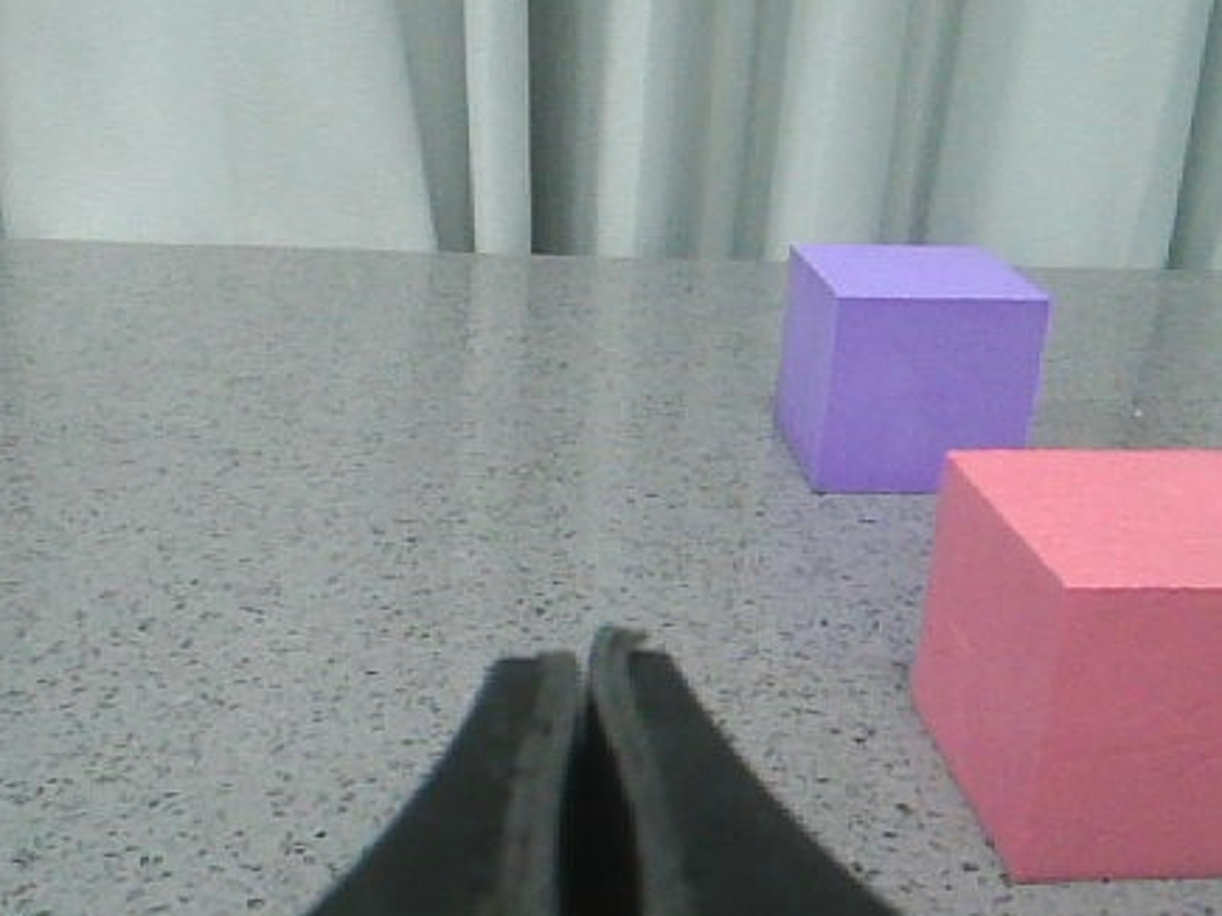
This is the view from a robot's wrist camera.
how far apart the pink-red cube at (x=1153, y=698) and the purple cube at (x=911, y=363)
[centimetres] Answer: 16.7
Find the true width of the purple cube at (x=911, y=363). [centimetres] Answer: 8.1
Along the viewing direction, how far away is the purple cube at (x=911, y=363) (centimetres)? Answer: 38.8
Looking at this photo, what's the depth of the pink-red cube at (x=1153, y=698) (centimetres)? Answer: 23.4
